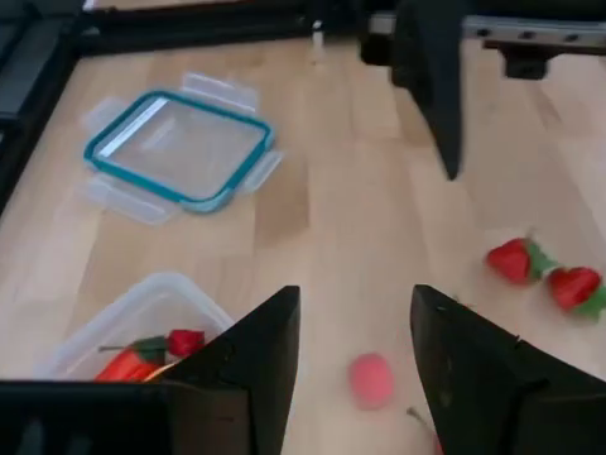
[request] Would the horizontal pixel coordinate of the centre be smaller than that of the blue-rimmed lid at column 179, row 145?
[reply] no
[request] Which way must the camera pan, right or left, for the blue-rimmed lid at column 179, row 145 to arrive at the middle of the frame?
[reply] left
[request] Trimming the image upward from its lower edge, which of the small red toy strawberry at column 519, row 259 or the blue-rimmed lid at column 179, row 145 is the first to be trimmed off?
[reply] the small red toy strawberry
